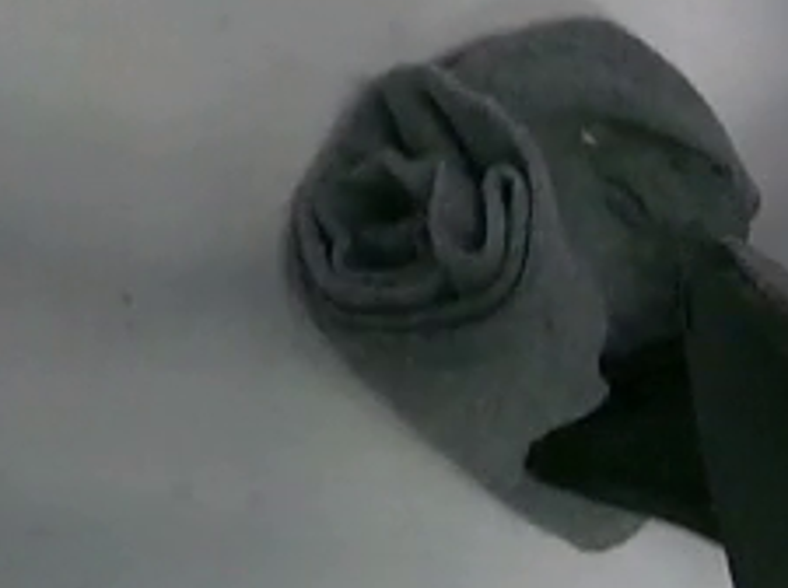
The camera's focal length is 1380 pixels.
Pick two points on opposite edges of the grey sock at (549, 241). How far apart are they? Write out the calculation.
True size ≈ 8.9 cm
Opposite edges: (412, 425), (678, 70)
Size in the image = sqrt((678 - 412)^2 + (425 - 70)^2) = 444 px
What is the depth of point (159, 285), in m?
0.228
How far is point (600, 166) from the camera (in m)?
0.257
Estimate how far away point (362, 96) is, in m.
0.245
